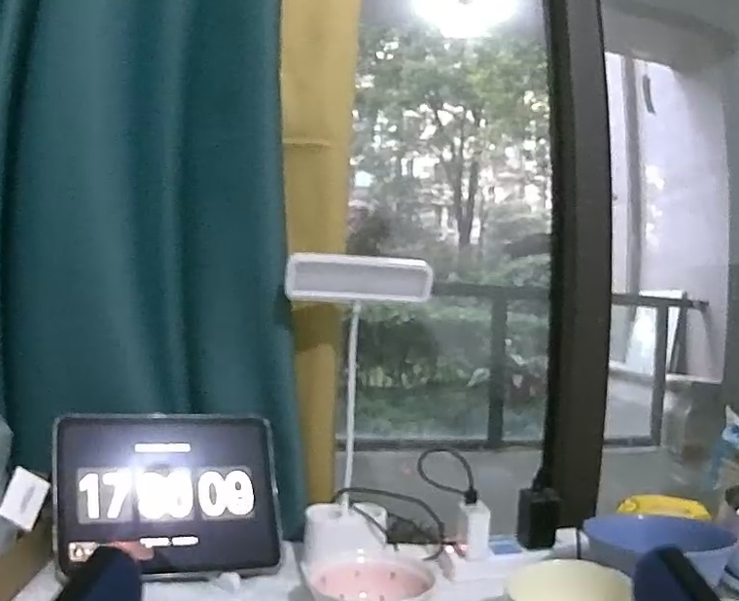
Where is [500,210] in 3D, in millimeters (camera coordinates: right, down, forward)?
(186, -132, 839)

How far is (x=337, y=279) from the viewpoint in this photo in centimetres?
60.4

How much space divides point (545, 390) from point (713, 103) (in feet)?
1.893

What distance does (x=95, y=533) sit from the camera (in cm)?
53.0

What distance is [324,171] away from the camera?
651 mm

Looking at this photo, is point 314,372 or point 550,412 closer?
point 314,372

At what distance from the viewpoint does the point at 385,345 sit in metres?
0.820

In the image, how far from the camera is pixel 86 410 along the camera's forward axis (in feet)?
2.089

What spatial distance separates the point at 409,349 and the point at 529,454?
0.245 m

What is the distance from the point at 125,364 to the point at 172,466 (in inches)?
5.15

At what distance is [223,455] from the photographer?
62.7 centimetres

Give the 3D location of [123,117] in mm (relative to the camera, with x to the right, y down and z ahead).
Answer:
(-283, -220, 629)

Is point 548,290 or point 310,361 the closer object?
point 310,361

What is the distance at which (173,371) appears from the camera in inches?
26.35

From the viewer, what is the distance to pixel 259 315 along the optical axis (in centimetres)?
63.9

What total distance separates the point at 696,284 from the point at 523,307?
0.977 ft

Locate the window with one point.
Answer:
[465,147]
